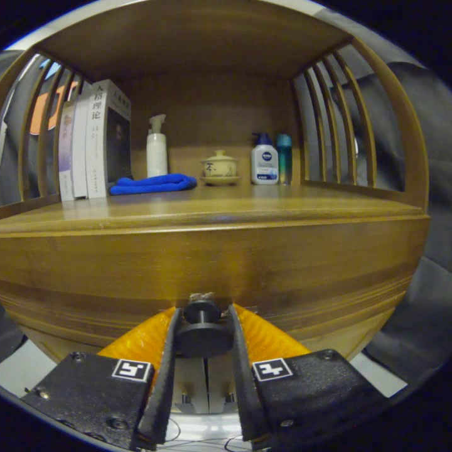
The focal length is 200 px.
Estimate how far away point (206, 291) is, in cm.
13.1
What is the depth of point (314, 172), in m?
0.40
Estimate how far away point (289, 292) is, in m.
0.14
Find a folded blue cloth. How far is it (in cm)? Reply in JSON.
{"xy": [153, 184], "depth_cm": 32.0}
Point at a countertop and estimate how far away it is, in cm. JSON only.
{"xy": [202, 210], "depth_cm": 13.2}
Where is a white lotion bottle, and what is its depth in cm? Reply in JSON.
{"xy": [263, 160], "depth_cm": 40.8}
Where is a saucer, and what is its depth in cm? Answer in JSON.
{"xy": [220, 180], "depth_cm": 38.5}
